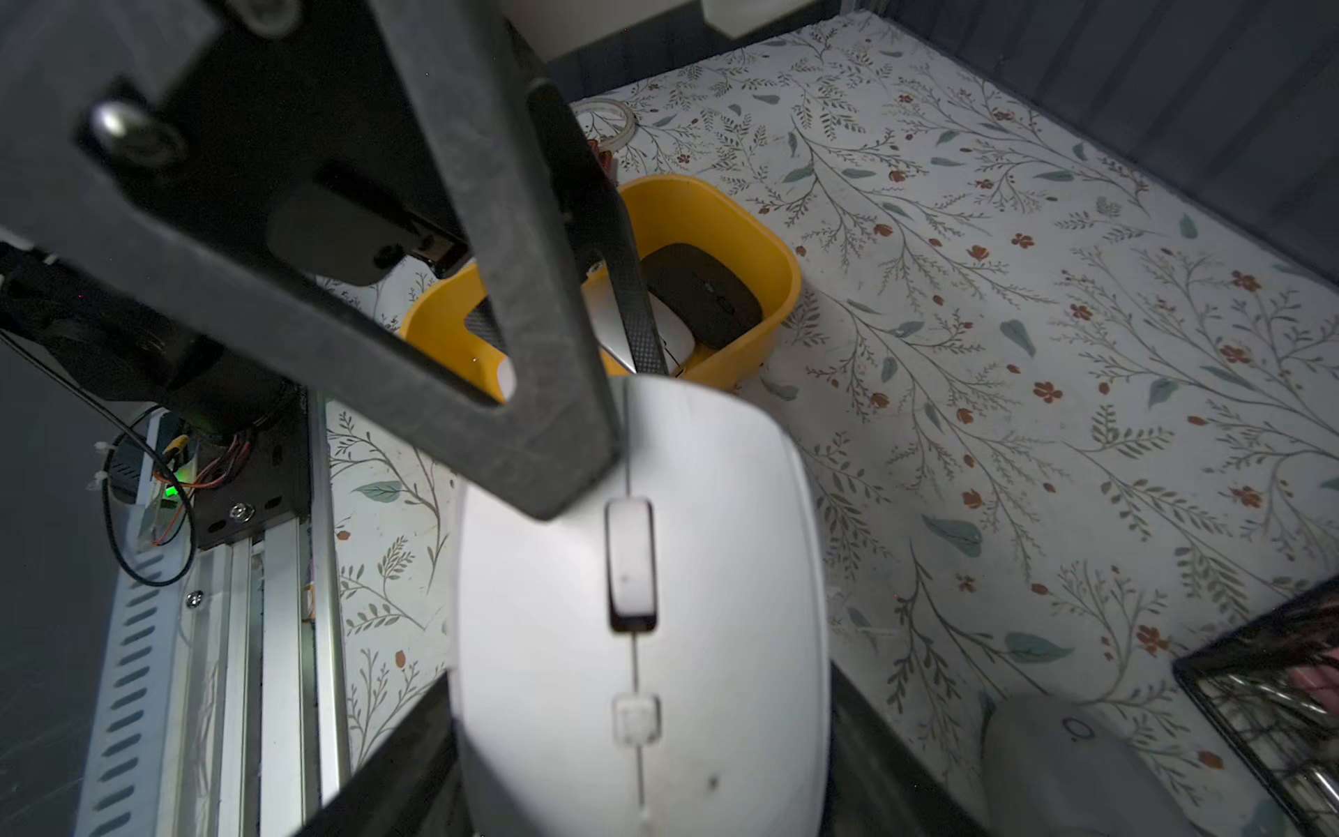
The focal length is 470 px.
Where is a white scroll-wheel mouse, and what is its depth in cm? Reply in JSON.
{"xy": [639, 687], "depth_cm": 6.2}
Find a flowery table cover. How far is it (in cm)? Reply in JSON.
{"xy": [1048, 385], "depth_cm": 31.5}
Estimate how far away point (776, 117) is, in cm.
49.8
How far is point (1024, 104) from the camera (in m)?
0.475
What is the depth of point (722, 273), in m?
0.356
